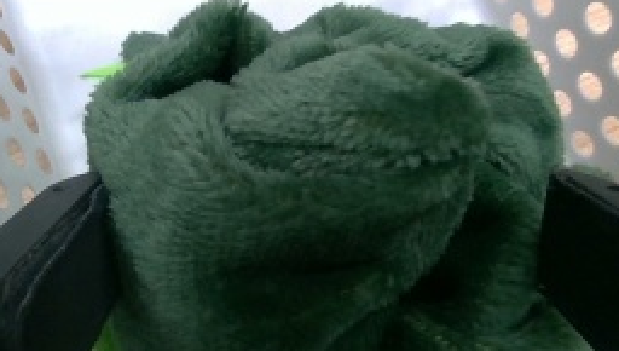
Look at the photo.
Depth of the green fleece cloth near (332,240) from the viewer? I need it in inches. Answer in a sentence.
The distance from the camera to the green fleece cloth near (332,240) is 3.4in.
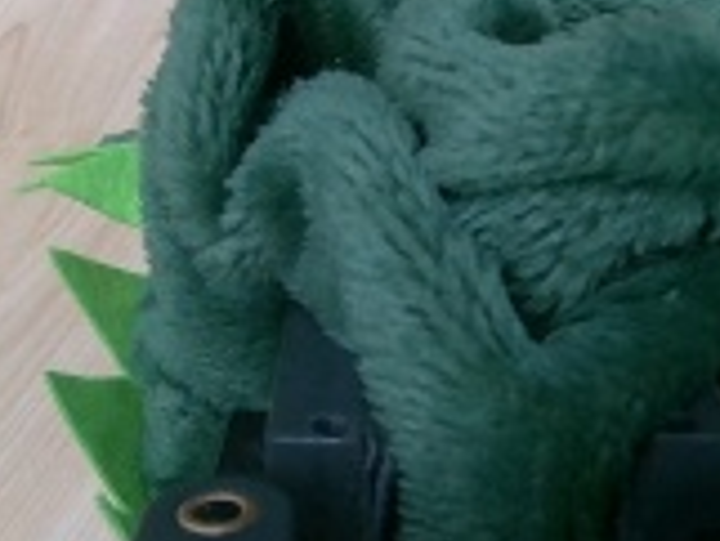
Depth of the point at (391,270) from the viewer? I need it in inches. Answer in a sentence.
The distance from the camera to the point at (391,270) is 3.0in.
